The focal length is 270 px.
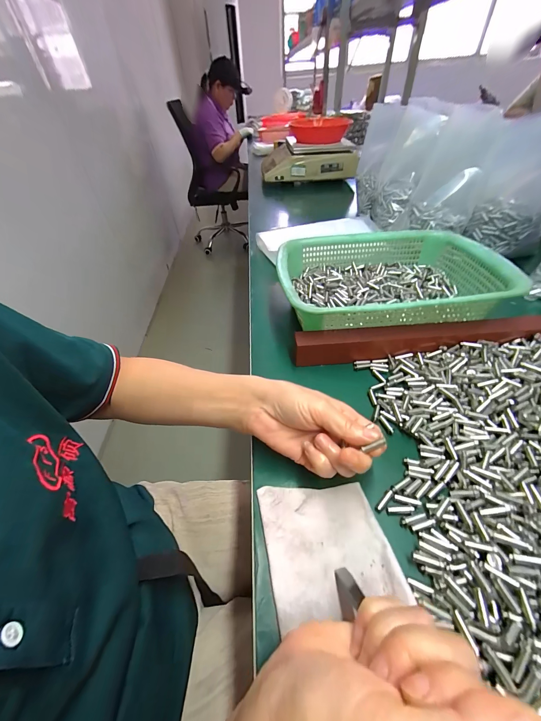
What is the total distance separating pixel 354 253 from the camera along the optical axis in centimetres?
48.0

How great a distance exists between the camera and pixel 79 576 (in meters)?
0.192

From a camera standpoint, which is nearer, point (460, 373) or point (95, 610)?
point (95, 610)

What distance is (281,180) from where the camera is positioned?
3.211 feet

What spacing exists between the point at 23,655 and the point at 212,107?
8.058 feet

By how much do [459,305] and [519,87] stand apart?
5.109 feet

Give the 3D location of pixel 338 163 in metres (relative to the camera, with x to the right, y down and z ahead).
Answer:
(0.232, -0.669, 0.931)

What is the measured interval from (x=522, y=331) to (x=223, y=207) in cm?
253.1

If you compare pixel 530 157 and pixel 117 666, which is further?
pixel 530 157

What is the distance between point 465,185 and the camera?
18.90 inches

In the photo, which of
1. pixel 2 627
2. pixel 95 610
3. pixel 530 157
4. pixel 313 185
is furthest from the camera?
pixel 313 185

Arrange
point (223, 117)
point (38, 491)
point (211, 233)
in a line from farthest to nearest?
point (211, 233) → point (223, 117) → point (38, 491)

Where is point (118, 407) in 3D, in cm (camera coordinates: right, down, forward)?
(-17.4, 5.3, 31.2)

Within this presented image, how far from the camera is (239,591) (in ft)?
1.200

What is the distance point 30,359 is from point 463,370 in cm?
42.5

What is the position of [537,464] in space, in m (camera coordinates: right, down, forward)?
(0.240, 0.094, 0.246)

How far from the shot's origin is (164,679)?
256 millimetres

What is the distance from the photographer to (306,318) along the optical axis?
364 millimetres

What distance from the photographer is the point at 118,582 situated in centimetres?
22.7

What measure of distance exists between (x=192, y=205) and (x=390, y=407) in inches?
98.98

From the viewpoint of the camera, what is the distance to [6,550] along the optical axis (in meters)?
0.144

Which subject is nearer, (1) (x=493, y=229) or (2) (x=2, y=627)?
(2) (x=2, y=627)

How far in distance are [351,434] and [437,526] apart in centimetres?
10.2
